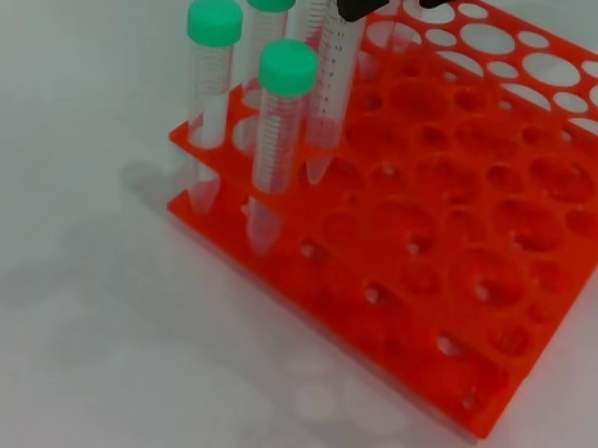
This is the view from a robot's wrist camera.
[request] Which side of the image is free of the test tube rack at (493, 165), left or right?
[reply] Left
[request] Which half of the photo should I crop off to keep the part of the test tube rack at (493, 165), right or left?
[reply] Left
